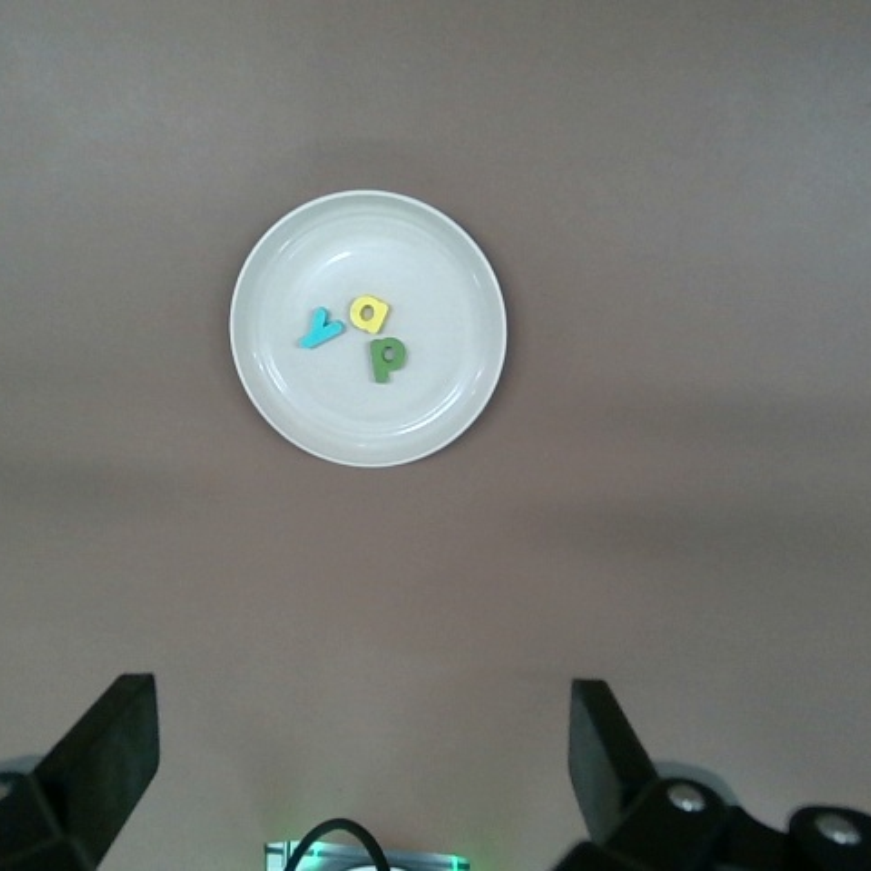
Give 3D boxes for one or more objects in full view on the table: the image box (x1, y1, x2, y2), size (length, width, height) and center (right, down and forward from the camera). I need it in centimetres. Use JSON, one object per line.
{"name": "white plate", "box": [230, 191, 506, 466], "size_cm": [19.5, 19.2, 2.0], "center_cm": [-5.0, -7.5, 51.6]}

